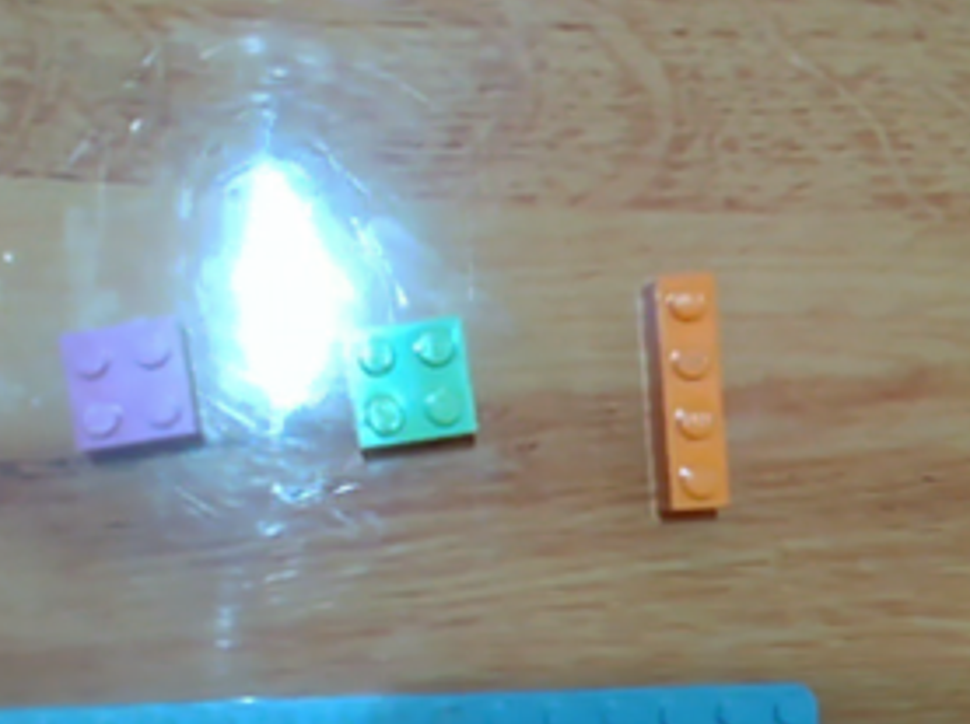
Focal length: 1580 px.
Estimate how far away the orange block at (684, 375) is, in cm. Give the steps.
Physical size ≈ 3.2 cm
Opposite edges: (678, 278), (693, 512)
Size in the image = √((693 - 678)² + (512 - 278)²) = 234 px
Distance = focal length · physical size / size in the image = 1580 · 3.2 / 234 = 21.6 cm
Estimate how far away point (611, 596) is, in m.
0.22
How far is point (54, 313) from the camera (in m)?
0.22
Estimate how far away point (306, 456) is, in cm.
22.0
